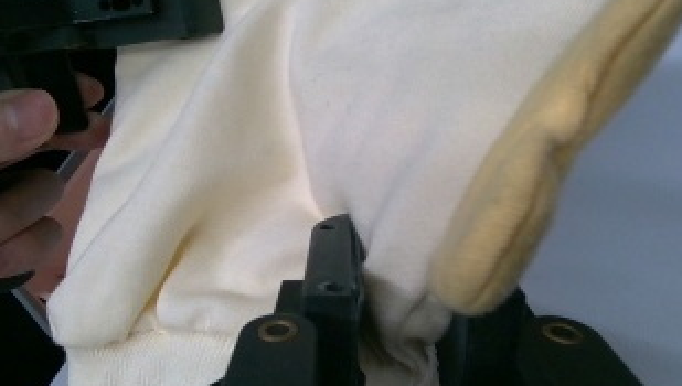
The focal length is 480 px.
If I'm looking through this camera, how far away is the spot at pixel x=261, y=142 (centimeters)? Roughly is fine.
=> 14
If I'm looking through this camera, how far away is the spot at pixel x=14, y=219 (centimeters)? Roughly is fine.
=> 18
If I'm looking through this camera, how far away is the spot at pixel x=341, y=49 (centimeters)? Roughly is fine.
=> 11
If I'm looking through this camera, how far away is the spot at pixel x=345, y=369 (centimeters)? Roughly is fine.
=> 7
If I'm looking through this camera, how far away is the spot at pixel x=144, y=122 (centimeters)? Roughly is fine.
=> 17
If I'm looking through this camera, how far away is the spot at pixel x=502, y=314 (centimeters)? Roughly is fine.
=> 7
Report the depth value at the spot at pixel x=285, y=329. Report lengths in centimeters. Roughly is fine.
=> 7
